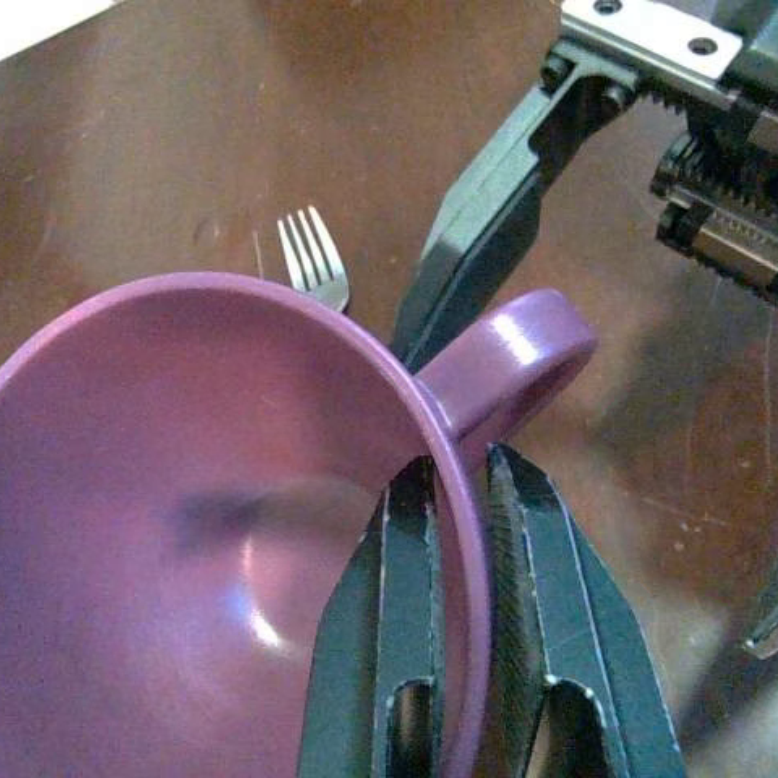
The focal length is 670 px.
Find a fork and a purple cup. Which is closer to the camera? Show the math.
Fork: pixel (313, 263), depth ≈ 30.9 cm
Purple cup: pixel (154, 493), depth ≈ 14.1 cm
Comparison: 14.1 < 30.9
Closer to the camera: purple cup
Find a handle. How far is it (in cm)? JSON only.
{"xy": [521, 352], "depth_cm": 9.7}
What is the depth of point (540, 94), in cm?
13.4
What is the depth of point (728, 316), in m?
0.226
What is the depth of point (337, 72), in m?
0.377
